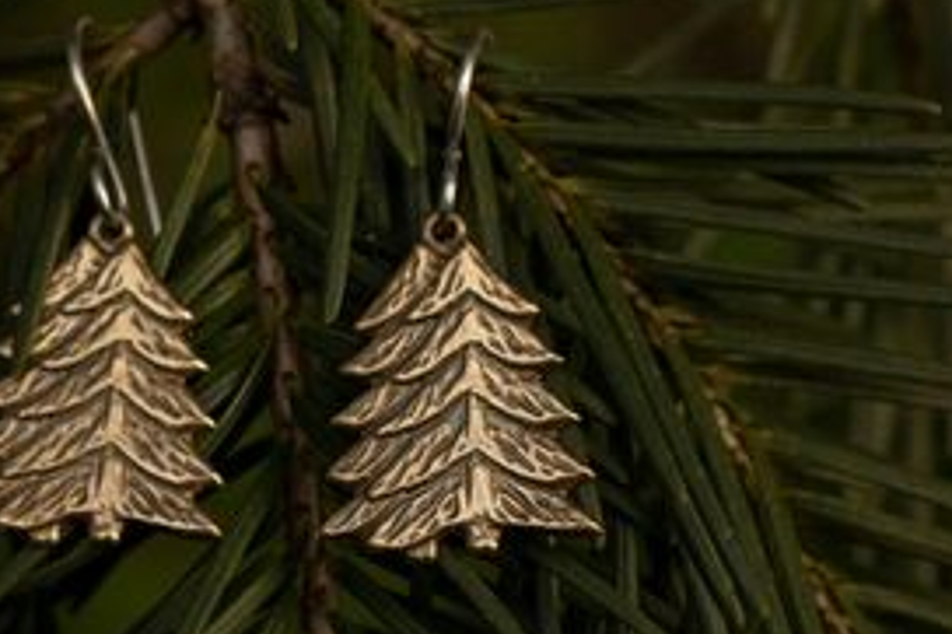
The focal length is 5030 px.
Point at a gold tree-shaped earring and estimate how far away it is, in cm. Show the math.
Position in the image: (456, 397)
Endpoints: (467, 544), (470, 47)
Size in the image = √((470 − 467)² + (544 − 47)²) = 497 px
Physical size ≈ 3.2 cm
Distance = focal length × physical size / size in the image = 5030 × 3.2 / 497 = 32.4 cm
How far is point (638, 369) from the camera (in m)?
0.332
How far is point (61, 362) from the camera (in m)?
0.335
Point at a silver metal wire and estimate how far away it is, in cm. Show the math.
Position in the image: (96, 127)
Endpoints: (75, 26), (117, 218)
Size in the image = √((117 − 75)² + (218 − 26)²) = 197 px
Physical size ≈ 1.4 cm
Distance = focal length × physical size / size in the image = 5030 × 1.4 / 197 = 35.7 cm
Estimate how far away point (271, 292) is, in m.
0.342
